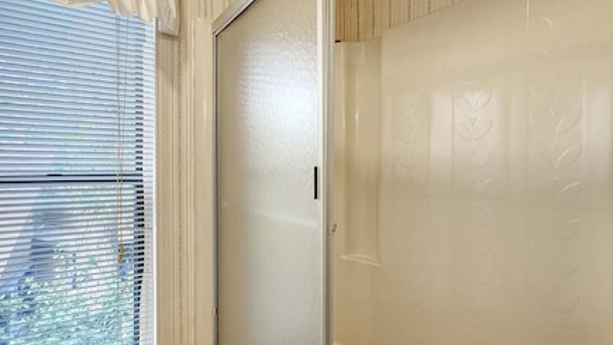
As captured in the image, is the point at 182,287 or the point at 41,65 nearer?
the point at 41,65

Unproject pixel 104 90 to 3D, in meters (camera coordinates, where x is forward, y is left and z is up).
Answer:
(1.27, 0.72, 0.29)

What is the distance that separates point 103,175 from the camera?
1.27 meters

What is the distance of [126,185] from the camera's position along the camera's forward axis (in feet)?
4.30

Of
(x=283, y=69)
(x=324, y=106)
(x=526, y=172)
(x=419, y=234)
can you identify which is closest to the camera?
(x=324, y=106)

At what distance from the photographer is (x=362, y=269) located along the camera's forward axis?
1799mm

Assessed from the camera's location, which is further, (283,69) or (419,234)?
(419,234)

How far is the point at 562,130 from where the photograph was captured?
3.73 feet

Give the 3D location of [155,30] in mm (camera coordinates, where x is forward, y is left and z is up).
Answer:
(1364, 579, 546)

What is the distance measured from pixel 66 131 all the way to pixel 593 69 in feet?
5.45

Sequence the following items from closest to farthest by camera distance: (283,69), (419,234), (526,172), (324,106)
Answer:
(324,106) < (283,69) < (526,172) < (419,234)

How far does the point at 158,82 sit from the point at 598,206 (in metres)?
1.51

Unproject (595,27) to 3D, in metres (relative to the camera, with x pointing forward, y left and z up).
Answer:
(1.06, -0.84, 0.42)

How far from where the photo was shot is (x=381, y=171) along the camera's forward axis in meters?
1.74

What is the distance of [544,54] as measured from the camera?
46.0 inches

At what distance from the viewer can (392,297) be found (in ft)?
5.52

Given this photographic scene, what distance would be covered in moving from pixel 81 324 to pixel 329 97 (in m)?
1.15

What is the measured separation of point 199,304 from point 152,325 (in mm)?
180

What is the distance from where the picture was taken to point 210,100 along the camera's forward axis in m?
1.44

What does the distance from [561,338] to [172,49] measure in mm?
1672

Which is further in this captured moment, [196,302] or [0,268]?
[196,302]

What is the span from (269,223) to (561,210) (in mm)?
910

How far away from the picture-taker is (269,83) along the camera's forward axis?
1.07 meters
